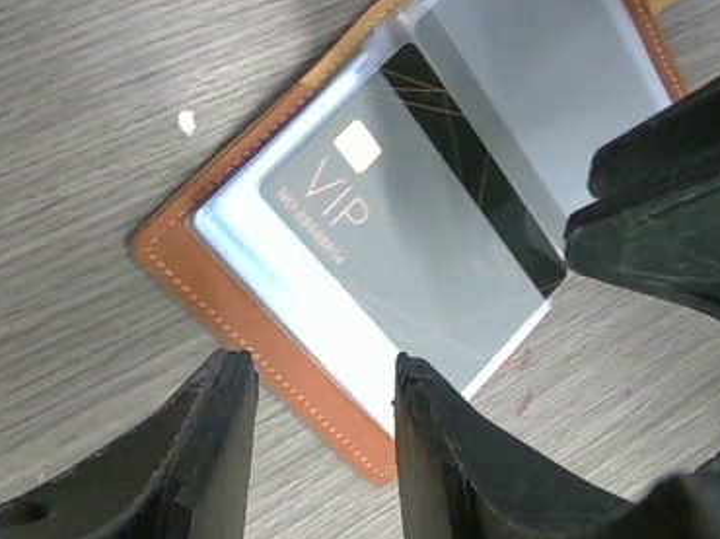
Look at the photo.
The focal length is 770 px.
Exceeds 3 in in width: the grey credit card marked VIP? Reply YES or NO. NO
